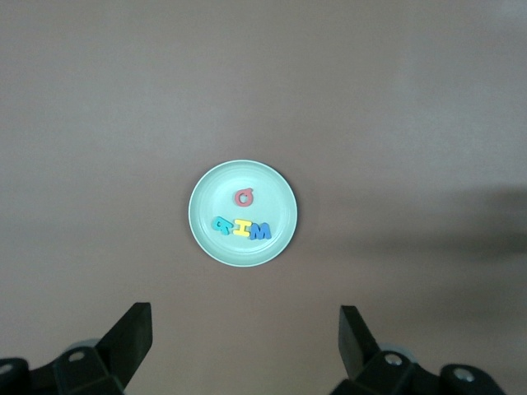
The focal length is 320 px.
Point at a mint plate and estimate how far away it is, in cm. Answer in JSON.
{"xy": [203, 234], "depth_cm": 60.4}
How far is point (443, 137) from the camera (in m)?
0.586
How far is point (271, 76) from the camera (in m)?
0.574
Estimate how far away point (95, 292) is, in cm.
63.5
